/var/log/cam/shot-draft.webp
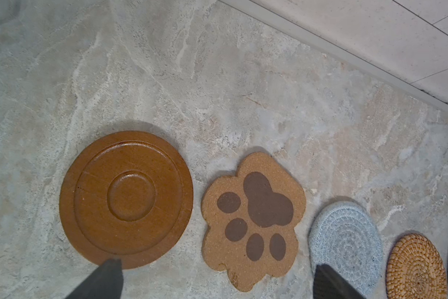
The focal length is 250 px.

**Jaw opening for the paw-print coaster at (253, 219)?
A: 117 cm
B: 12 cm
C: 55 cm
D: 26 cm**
B

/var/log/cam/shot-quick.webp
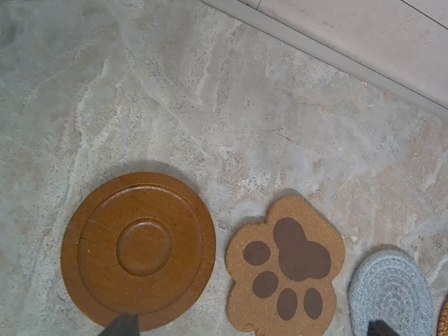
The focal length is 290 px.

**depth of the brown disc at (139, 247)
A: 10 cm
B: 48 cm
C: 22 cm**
C

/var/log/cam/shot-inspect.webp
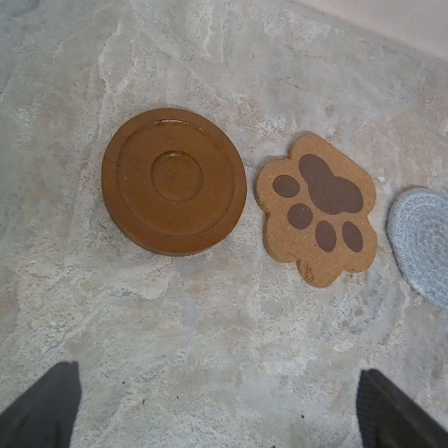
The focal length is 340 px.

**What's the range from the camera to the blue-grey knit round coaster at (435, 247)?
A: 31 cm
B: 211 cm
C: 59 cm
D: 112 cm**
A

